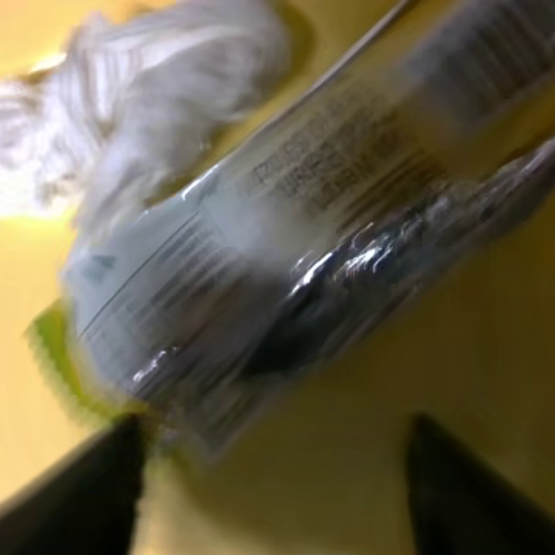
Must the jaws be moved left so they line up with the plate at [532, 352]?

Nope.

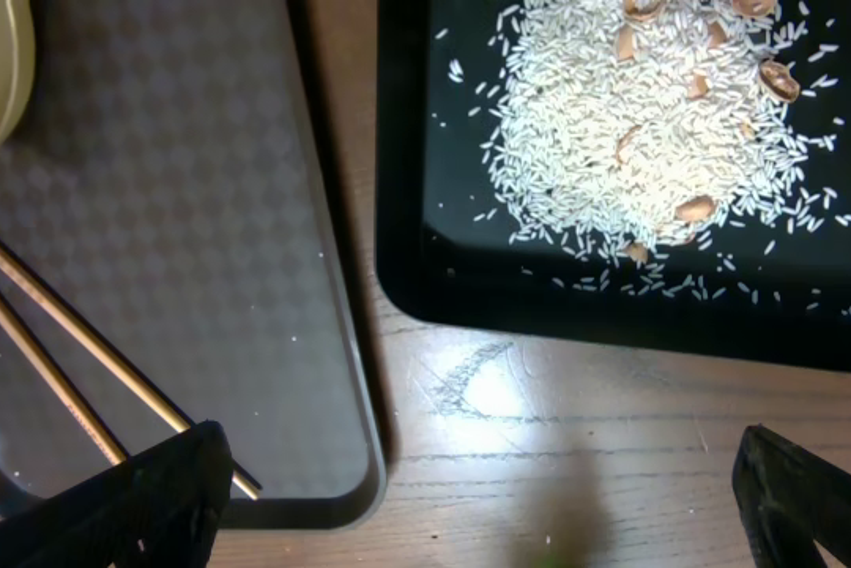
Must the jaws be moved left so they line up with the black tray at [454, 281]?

Yep.

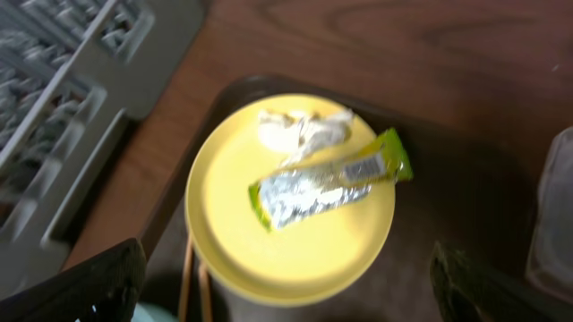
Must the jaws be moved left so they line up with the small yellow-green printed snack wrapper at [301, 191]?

Nope.

